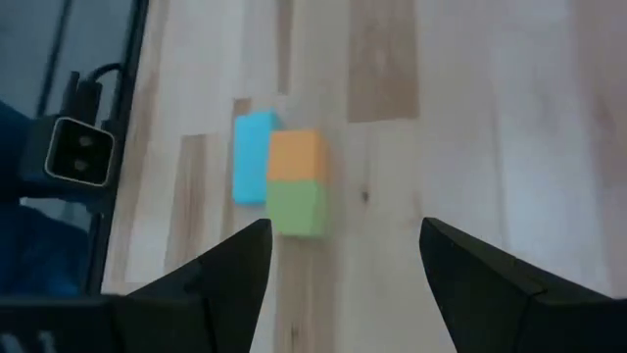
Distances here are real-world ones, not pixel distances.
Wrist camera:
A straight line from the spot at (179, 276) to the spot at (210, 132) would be 192mm long.
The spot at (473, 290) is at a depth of 75mm.
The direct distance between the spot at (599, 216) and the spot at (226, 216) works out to 218mm.
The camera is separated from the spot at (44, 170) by 202mm.
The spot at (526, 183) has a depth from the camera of 176mm.
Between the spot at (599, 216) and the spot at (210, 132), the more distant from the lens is the spot at (210, 132).
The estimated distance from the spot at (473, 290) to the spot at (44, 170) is 250mm.
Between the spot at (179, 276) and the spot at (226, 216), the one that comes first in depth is the spot at (179, 276).
